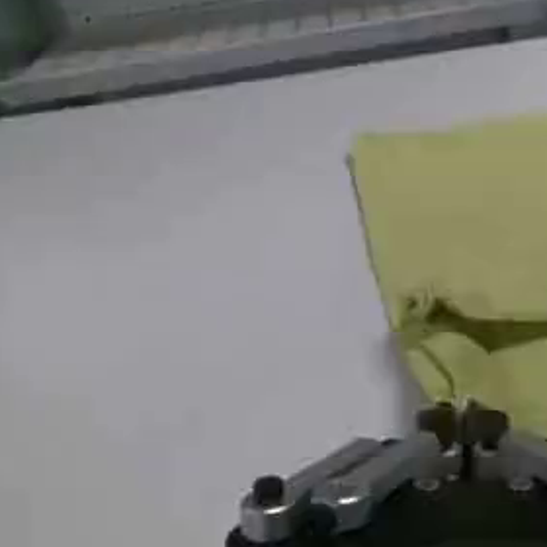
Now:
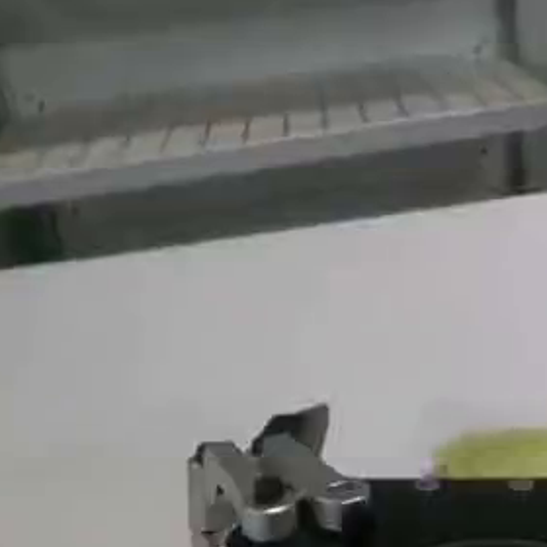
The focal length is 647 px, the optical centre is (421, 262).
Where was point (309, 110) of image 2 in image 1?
[317, 15]
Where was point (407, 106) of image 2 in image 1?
[402, 9]
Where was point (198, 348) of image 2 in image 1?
[233, 132]
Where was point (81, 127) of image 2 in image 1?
[124, 35]
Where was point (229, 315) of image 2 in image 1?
[253, 117]
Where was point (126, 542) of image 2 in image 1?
[198, 200]
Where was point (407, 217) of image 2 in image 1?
[379, 65]
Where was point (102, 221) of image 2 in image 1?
hidden
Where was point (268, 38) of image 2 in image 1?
out of view
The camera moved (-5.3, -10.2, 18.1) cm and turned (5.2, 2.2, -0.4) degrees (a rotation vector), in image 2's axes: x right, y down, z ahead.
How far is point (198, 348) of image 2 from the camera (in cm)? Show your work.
In image 1: (233, 132)
Lens distortion: small
Without the rotation = (233, 132) rotated by (-5.2, -2.2, 0.4) degrees = (209, 190)
Parallax in y = 190 - 348 = -158 px
Pixels from centre = 190 - 262 = -72 px
Depth = (focal length * move down - pixels from centre * move ahead) / parallax = (647 * (-10.2) - (-72) * 18.1) / (-158) = (-6599.4 - (-1303.2)) / (-158) = -5296.2 / (-158) = 33.5 cm
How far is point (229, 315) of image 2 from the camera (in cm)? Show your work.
In image 1: (253, 117)
Lens distortion: small
Without the rotation = (253, 117) rotated by (-5.2, -2.2, 0.4) degrees = (230, 175)
Parallax in y = 175 - 315 = -140 px
Pixels from centre = 175 - 262 = -87 px
Depth = (focal length * move down - pixels from centre * move ahead) / parallax = (647 * (-10.2) - (-87) * 18.1) / (-140) = (-6599.4 - (-1574.7)) / (-140) = -5024.7 / (-140) = 35.9 cm
